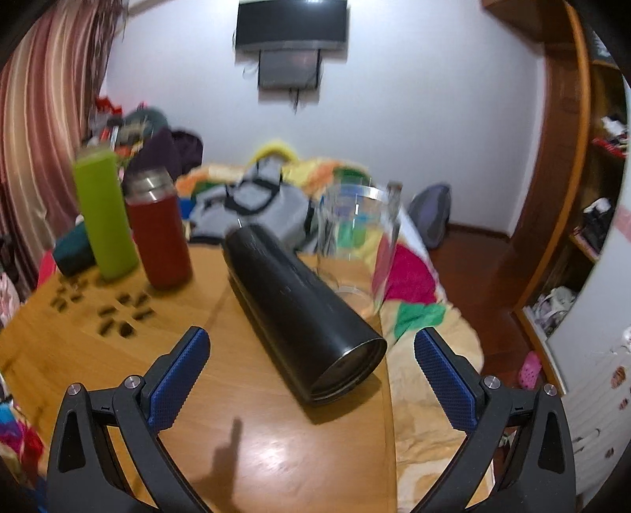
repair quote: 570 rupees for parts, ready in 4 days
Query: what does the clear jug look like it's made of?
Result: it looks like it's made of clear glass or plastic.
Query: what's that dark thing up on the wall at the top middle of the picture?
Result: it looks like a flat screen tv.
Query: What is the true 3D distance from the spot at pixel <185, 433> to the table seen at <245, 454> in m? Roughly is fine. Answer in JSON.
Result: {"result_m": 0.04}
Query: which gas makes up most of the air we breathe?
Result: nitrogen
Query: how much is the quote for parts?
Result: 570 rupees
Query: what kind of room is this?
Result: a cluttered bedroom
